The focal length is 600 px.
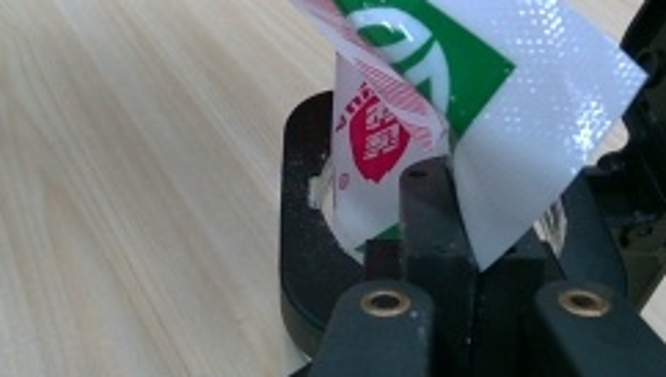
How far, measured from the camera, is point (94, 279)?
21.2cm

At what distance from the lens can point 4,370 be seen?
190 mm

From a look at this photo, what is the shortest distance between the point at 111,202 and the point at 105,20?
0.124m

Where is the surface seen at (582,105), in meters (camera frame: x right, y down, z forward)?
(0.030, -0.010, 0.070)

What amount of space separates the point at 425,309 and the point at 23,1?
32.2 cm

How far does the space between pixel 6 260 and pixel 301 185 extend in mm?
136

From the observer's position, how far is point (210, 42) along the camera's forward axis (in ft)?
1.008

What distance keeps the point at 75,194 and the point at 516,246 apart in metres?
0.199

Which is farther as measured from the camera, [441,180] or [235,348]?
[235,348]

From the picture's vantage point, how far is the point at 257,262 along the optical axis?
0.219 m

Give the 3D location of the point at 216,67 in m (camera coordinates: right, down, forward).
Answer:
(-0.055, -0.058, 0.294)

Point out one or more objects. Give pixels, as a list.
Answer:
- small black container (304, 235)

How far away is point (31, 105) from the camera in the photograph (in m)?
0.268

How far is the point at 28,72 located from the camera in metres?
0.283

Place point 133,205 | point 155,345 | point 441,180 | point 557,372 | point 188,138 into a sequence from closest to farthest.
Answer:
point 557,372 < point 441,180 < point 155,345 < point 133,205 < point 188,138

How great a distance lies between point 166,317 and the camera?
0.204m

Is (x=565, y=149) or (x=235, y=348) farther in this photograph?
(x=235, y=348)

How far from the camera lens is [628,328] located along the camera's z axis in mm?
64
